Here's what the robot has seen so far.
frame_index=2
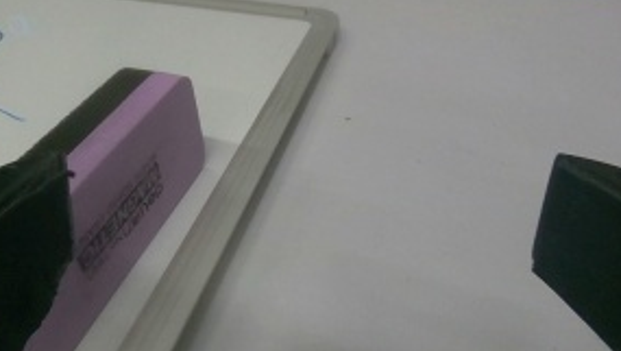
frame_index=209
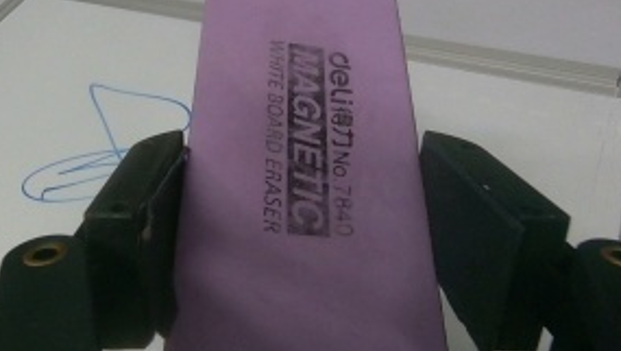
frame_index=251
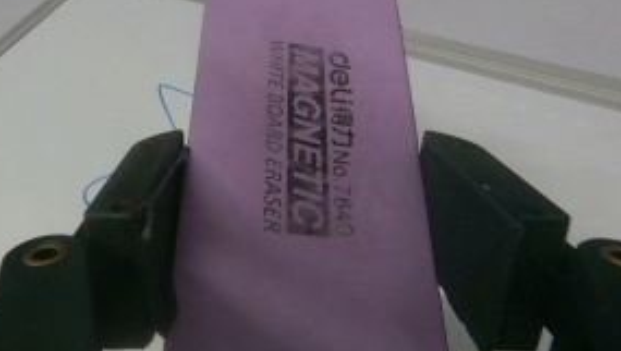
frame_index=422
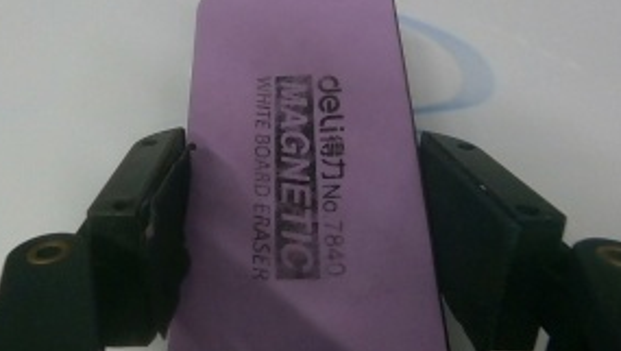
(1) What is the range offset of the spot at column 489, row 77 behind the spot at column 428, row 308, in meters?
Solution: 0.062
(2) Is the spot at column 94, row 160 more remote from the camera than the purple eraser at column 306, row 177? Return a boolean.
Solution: true
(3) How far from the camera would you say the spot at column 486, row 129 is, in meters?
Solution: 0.136
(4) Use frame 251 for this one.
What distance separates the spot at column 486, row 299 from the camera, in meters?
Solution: 0.080
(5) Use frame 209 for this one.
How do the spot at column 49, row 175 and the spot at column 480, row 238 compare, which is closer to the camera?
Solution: spot at column 480, row 238
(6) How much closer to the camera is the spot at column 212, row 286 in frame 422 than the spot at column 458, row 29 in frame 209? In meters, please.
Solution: 0.192
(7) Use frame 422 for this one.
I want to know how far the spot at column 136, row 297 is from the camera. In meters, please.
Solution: 0.069
